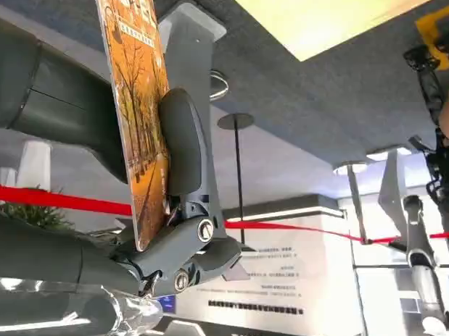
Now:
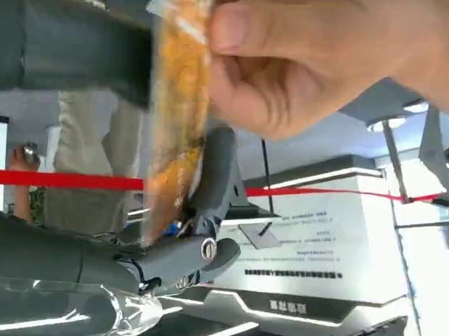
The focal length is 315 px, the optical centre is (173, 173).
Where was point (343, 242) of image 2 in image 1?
[305, 278]
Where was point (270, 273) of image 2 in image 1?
[234, 305]
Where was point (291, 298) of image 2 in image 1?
[252, 333]
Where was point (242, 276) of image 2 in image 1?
[205, 307]
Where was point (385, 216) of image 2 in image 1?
[345, 256]
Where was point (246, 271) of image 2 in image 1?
[210, 303]
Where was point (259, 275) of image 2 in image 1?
[222, 307]
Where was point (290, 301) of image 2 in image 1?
[251, 335]
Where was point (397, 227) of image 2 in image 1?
[355, 267]
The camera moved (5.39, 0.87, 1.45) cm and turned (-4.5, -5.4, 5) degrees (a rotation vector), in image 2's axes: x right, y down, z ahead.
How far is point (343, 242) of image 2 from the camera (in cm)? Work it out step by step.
Match in image 1: (305, 278)
Lens distortion: small
With the camera's turn undone = (305, 278) rotated by (4.5, 5.4, -5) degrees = (346, 242)
Parallax in x = 346 - 343 = 3 px, too small to triangulate
Depth by eye ≈ 464.9 cm
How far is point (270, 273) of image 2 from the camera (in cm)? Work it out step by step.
Match in image 1: (234, 305)
Lens distortion: small
With the camera's turn undone = (234, 305) rotated by (4.5, 5.4, -5) degrees = (273, 273)
Parallax in x = 273 - 270 = 3 px, too small to triangulate
Depth by eye ≈ 530.3 cm
